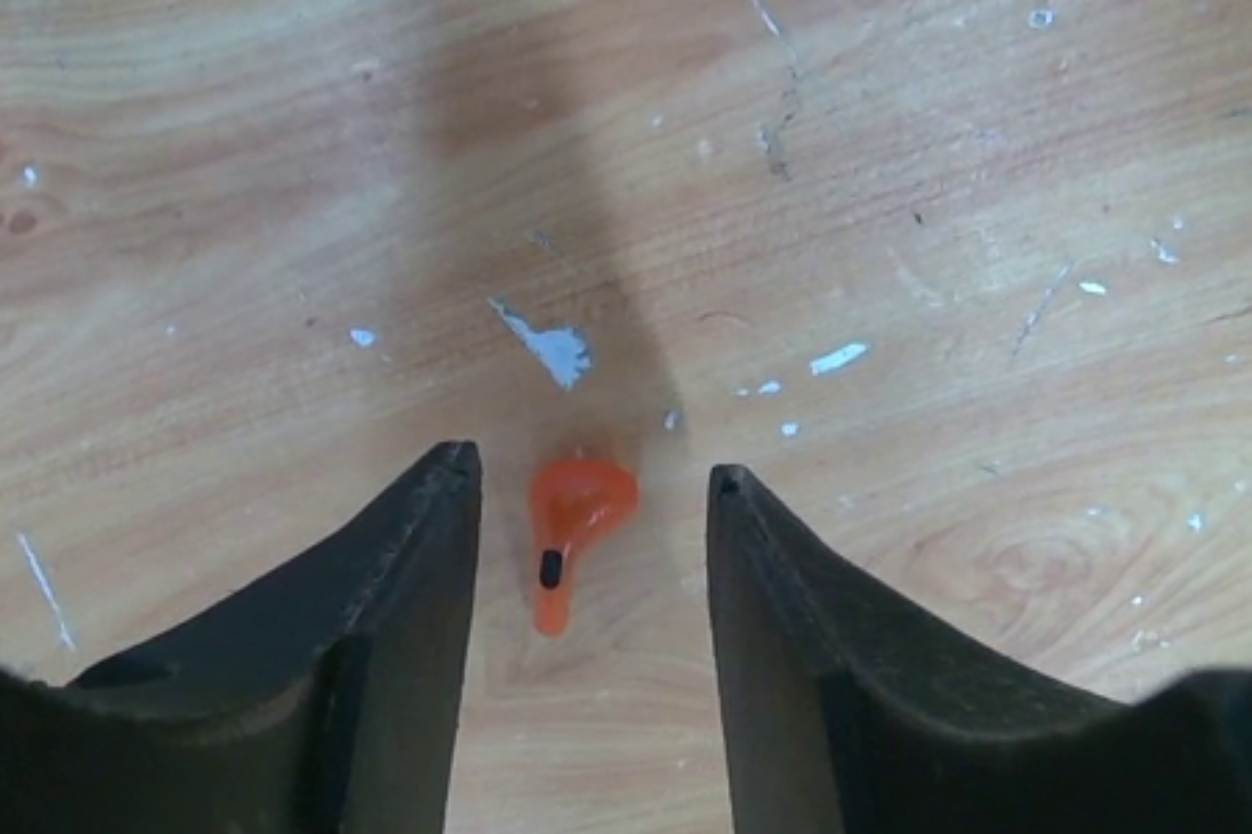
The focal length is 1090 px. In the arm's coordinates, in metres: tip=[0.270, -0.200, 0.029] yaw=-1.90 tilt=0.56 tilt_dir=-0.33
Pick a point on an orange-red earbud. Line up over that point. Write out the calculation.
Orange-red earbud: at (582, 499)
Going straight down, the gripper lands at: (587, 429)
Error right in the picture ≈ 0.000 m
Error up in the picture ≈ -0.010 m
Picture right, in the arm's axes = (cos(yaw), sin(yaw)) = (cos(-1.90), sin(-1.90)) = (-0.323, -0.946)
Picture up, in the arm's axes = (-sin(yaw), cos(yaw)) = (0.946, -0.323)
Move = error right × picture right + error up × picture up = 0.000 × (-0.323, -0.946) + (-0.010) × (0.946, -0.323) = (-0.009, 0.003) m
New position = tip + move = (0.270, -0.200) + (-0.009, 0.003) = (0.261, -0.197) m
Distance to move = √((-0.009)² + 0.003²) = 0.009 m
Lined up already (within 0.02 m)? 0.009 < 0.02, so yes
